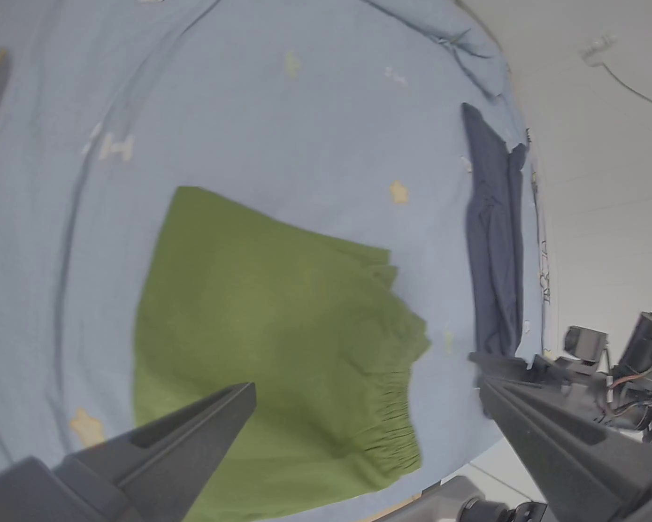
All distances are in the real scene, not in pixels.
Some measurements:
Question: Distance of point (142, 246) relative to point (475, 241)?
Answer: 47.9 cm

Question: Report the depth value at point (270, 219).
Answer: 21.7 cm

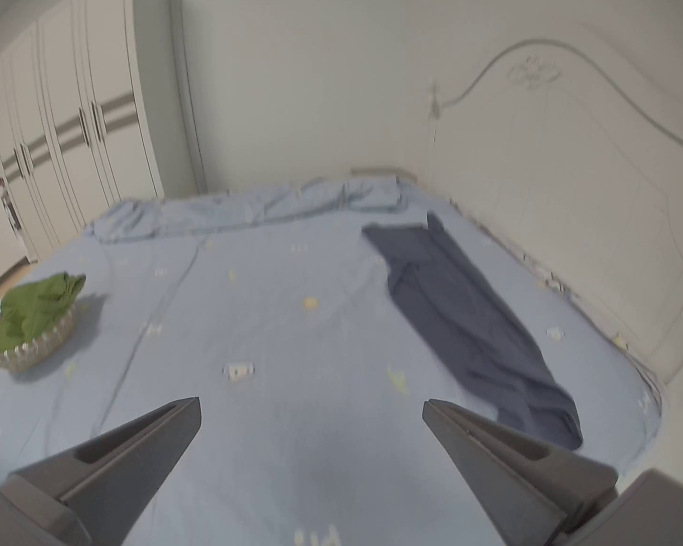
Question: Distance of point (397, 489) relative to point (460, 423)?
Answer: 22.6 cm

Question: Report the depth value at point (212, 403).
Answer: 27.9 cm

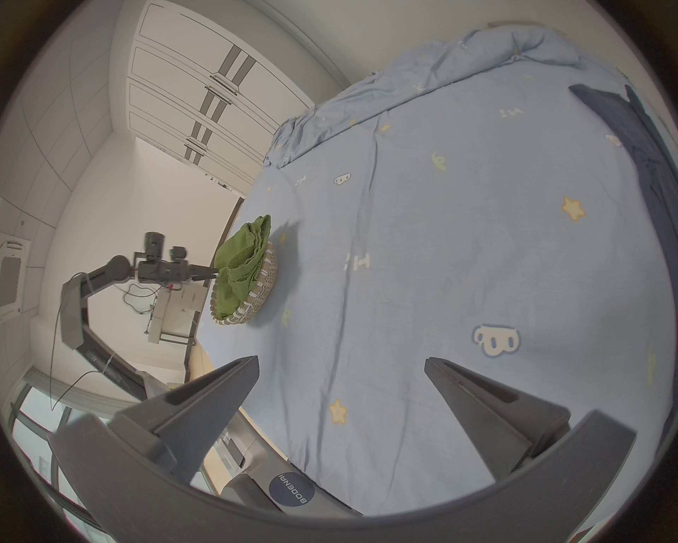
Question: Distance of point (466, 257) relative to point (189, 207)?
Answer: 353.1 cm

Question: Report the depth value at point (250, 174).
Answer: 168.4 cm

